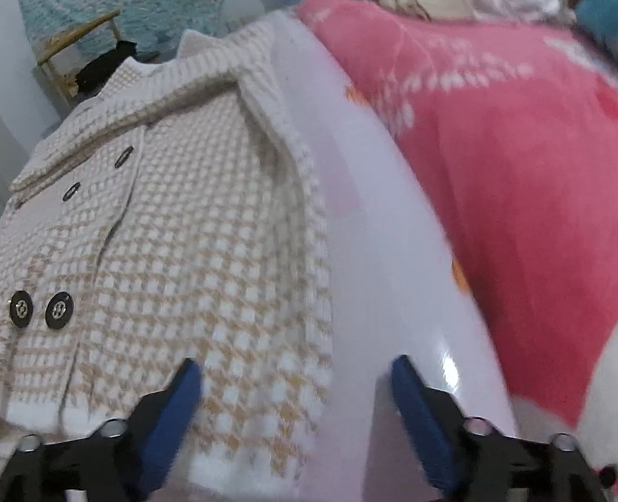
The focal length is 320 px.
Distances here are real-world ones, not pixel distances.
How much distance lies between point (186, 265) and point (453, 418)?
0.14m

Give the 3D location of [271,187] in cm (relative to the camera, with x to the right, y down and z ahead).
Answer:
(-2.2, -3.7, 18.7)

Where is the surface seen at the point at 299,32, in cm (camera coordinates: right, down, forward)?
(-1.1, -33.2, 41.3)

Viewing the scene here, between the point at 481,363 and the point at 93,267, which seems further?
the point at 93,267

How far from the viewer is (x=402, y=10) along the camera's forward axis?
35.4 cm

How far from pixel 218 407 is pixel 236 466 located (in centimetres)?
2.5

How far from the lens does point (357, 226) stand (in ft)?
0.56

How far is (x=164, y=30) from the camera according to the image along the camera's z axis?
1.38 m

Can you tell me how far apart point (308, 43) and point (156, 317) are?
0.39m

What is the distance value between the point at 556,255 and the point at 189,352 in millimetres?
176

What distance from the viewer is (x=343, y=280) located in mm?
150

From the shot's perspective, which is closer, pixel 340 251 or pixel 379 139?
pixel 340 251

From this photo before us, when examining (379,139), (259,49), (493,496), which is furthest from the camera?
(259,49)

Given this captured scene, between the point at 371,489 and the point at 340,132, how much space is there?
0.22m

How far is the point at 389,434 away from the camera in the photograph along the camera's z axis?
10.8 centimetres

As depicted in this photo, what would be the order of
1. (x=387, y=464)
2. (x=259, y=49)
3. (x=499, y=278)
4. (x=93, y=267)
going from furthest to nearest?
(x=259, y=49)
(x=93, y=267)
(x=499, y=278)
(x=387, y=464)

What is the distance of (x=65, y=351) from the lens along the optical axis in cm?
14.1

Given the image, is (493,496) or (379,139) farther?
(379,139)

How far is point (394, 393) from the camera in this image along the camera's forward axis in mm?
109

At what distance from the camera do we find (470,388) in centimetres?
11.4

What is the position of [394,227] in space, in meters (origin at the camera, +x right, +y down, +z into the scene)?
(0.046, -0.013, 0.171)

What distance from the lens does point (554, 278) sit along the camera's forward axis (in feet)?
0.39

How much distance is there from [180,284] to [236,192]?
66mm
